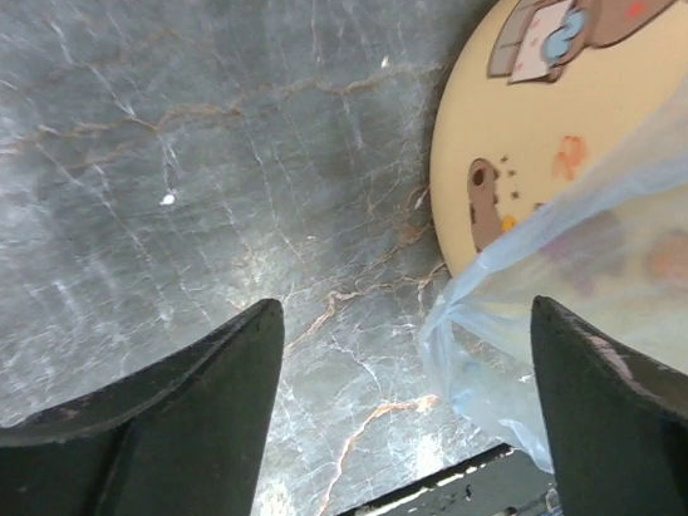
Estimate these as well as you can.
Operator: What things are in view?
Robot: A grey marbled surface, a cream item with cartoon pictures, a translucent plastic bag, and two dark gripper fingers.
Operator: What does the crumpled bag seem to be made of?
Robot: Thin, see-through plastic
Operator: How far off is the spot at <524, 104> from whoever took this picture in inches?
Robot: 7.4
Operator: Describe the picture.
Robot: Two dark gripper fingers reach over a grey marbled surface, with a cream rounded item with cartoon pictures partly covered by a translucent plastic bag on the right.
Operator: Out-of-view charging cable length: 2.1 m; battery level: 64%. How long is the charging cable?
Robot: 2.1 m
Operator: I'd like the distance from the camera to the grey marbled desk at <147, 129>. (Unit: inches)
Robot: 7.8
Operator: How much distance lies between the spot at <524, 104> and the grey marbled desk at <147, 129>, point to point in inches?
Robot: 5.2
